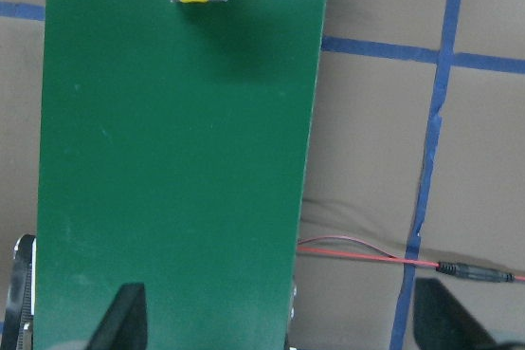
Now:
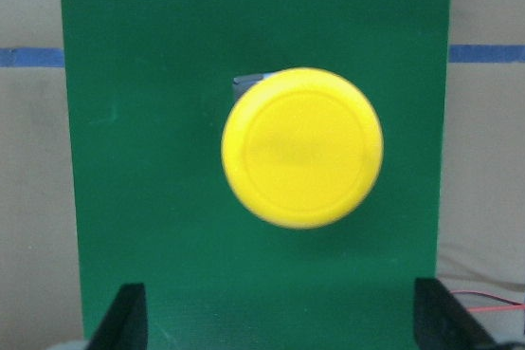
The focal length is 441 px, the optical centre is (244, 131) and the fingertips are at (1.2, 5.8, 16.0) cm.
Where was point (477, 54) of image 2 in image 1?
[378, 50]
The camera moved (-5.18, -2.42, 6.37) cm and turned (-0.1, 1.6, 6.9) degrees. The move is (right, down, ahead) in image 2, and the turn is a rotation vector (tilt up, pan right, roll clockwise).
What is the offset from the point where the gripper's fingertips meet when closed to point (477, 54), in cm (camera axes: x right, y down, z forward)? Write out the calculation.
Same point in image 1: (378, 50)
Lens distortion: small
Without the rotation = (378, 50) rotated by (0.1, -1.6, -6.9) degrees = (354, 35)
Shift in x = 354 - 477 = -123 px
Pixels from centre = 354 - 244 = 110 px
Depth = (focal length × move right - pixels from centre × move ahead) / shift = (441 × (-5.18) - 110 × 6.37) / (-123) = (-2284.38 - 700.7) / (-123) = -2985.08 / (-123) = 24.3 cm
Right of the camera = (x - centre x) × depth / focal length = (477 - 244) × 24.3 / 441 = 12.8 cm
Down from the camera = (y - centre y) × depth / focal length = (54 - 131) × 24.3 / 441 = -4.2 cm
Offset = (right, down, depth) - fingertips = (12.8, -4.2, 24.3) - (1.2, 5.8, 16.0) = (11.6, -10.0, 8.3) cm
If I closed now, would that point be between the fingertips? no
